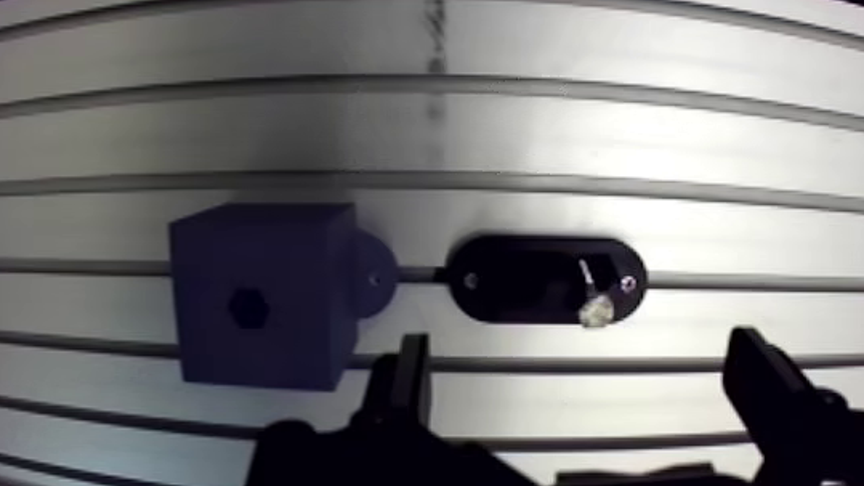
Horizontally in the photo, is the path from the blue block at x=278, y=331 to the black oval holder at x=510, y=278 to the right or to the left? right
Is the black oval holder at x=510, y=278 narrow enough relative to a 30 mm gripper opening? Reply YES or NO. NO
